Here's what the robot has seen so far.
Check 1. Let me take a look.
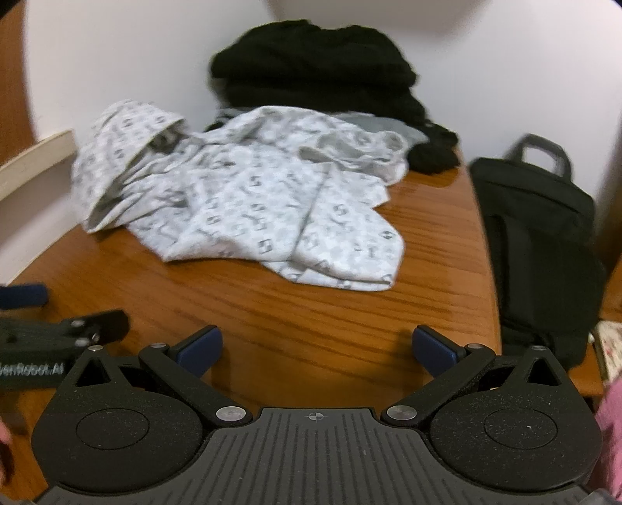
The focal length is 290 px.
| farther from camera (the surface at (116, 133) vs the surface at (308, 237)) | surface at (116, 133) |
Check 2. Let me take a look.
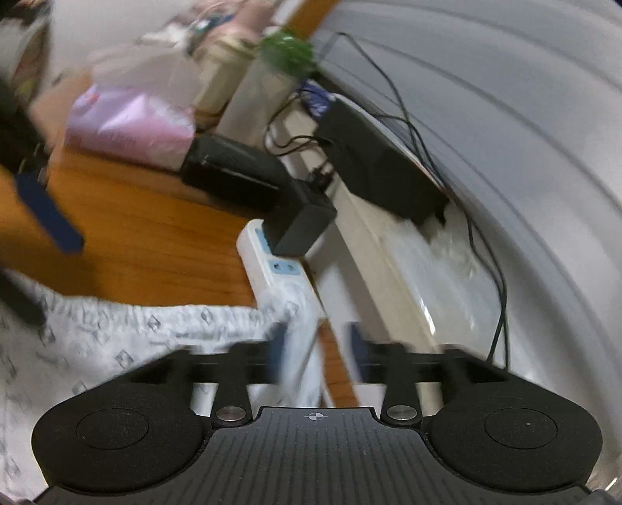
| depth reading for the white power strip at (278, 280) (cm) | 26 |
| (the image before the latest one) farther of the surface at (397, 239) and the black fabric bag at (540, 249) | black fabric bag at (540, 249) |
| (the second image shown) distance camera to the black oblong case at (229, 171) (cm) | 29 |
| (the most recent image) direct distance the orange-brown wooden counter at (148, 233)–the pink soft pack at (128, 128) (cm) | 12 |
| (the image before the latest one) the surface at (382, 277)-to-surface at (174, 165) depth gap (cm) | 9 |
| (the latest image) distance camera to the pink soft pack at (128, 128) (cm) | 24 |
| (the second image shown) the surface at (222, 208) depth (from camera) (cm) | 32 |
